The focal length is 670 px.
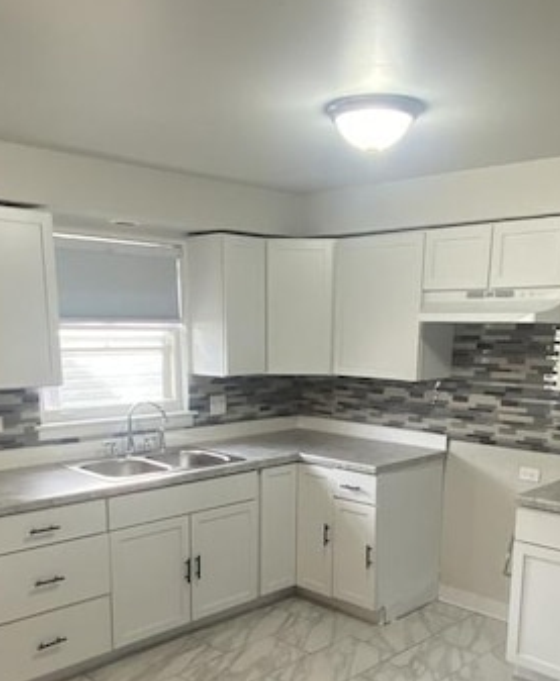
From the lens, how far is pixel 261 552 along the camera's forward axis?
12.0ft

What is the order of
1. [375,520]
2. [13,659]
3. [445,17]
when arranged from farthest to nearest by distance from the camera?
[375,520] > [13,659] > [445,17]

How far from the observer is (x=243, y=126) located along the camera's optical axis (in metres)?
2.71

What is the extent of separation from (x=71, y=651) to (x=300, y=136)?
247 cm

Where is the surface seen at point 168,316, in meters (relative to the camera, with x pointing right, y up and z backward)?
(-0.67, 0.13, -4.05)

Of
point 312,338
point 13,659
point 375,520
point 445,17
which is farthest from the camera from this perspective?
point 312,338

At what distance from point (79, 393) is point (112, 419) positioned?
23cm

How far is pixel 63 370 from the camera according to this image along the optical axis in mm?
3557

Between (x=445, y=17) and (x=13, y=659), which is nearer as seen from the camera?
(x=445, y=17)

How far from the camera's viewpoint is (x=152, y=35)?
6.04 ft

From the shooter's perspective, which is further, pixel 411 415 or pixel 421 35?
pixel 411 415

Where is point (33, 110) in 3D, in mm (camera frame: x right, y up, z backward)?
(-916, 841, -2549)

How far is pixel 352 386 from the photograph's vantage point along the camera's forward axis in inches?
171

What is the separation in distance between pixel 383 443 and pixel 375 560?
2.66 feet

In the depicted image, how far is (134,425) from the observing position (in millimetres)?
3767

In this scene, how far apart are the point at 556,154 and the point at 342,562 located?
2.31 meters

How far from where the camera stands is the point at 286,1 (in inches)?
63.7

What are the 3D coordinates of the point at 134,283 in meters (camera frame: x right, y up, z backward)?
(-0.84, 0.31, -3.89)

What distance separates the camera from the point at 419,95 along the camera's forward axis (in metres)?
2.27

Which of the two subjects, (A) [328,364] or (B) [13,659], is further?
(A) [328,364]

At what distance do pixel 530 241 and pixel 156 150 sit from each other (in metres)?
1.81

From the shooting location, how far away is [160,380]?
4.03 m

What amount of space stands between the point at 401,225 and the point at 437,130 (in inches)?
43.0
